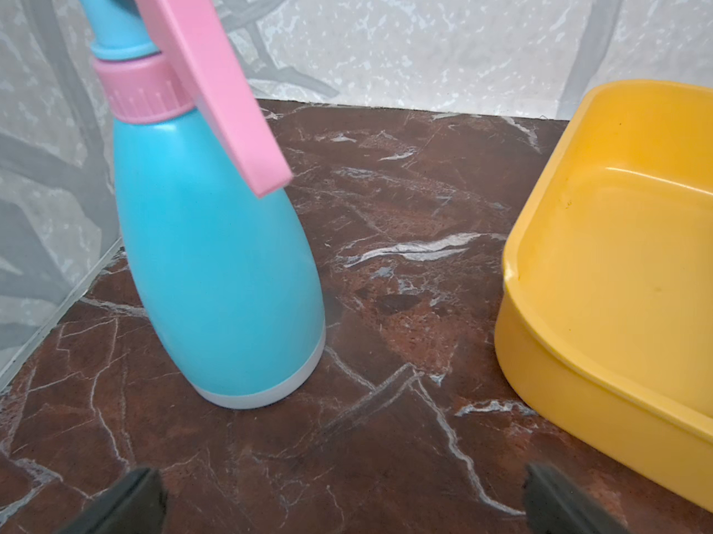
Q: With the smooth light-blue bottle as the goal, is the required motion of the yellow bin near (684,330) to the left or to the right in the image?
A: Left.
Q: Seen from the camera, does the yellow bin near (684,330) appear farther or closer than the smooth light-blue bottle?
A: Farther.
